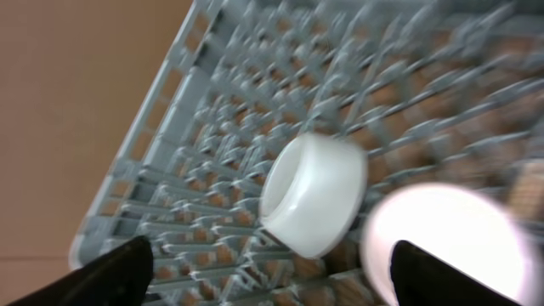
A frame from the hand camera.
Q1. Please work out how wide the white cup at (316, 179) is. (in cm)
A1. 8.9

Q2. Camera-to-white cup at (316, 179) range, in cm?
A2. 22.5

